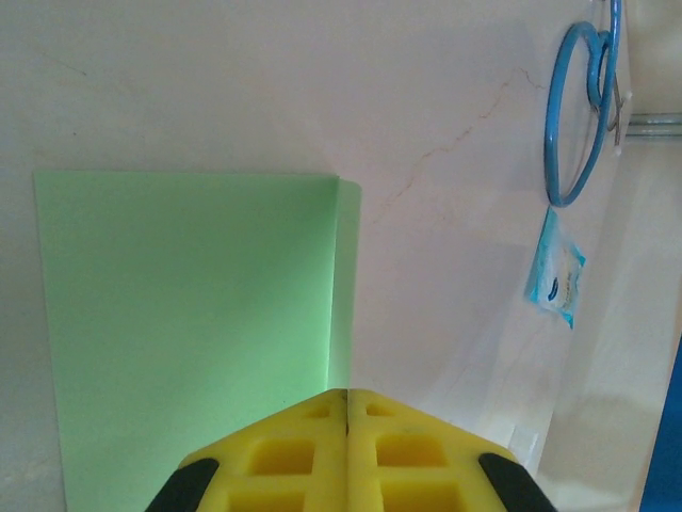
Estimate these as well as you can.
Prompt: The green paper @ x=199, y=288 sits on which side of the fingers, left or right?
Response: Left

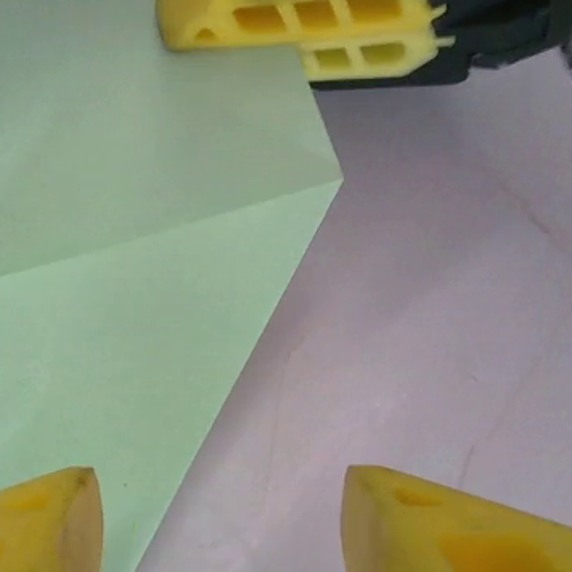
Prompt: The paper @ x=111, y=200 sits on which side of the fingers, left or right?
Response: Left

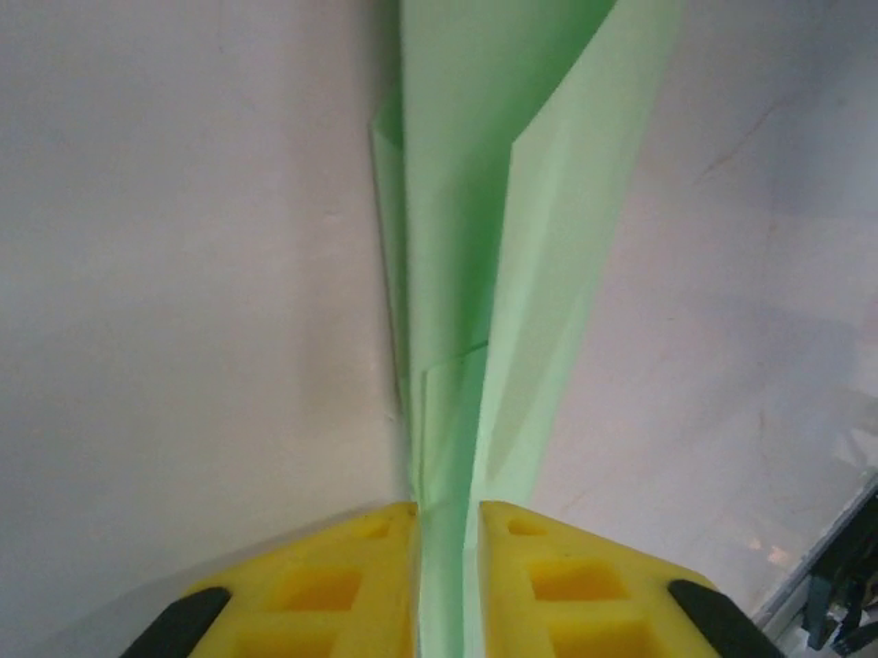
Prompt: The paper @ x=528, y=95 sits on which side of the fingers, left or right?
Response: Right

